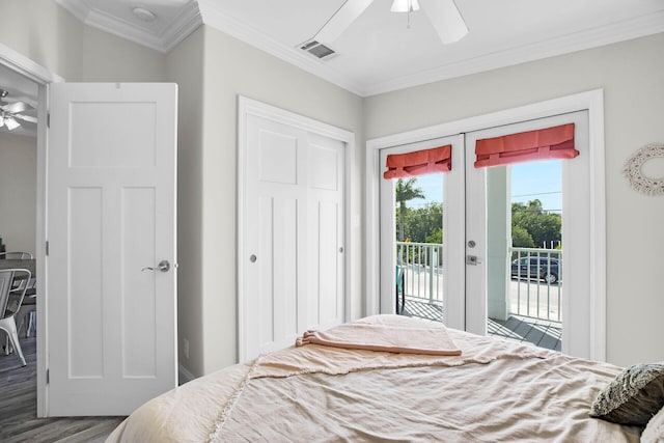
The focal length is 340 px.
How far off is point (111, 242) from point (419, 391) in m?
1.99

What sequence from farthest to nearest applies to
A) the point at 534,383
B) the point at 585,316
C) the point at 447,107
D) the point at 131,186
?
1. the point at 447,107
2. the point at 585,316
3. the point at 131,186
4. the point at 534,383

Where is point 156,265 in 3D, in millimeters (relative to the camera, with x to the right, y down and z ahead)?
(-1123, 278, 2191)

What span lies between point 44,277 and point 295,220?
5.74ft

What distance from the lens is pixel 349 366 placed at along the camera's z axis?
4.55ft

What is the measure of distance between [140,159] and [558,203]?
3053mm

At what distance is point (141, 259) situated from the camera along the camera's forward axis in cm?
218

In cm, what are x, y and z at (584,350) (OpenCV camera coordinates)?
(189, 96, 257)

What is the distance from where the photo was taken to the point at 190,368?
2471 mm

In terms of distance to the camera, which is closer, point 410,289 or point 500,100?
point 500,100

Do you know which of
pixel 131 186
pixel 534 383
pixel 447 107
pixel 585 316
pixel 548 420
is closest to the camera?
pixel 548 420

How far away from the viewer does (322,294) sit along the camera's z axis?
3277 millimetres

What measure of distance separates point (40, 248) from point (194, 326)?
1.04 meters

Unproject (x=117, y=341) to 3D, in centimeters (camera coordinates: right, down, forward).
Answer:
(-134, 75, 215)

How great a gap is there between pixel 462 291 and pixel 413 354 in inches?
68.9

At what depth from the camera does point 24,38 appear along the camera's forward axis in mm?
1929

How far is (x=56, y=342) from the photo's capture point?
2.11m

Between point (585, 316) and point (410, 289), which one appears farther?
point (410, 289)

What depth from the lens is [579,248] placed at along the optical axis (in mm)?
2578

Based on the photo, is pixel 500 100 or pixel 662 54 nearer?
pixel 662 54

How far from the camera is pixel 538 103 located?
8.68ft

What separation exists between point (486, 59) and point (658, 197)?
5.21 feet

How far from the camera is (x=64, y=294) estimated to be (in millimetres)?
2102
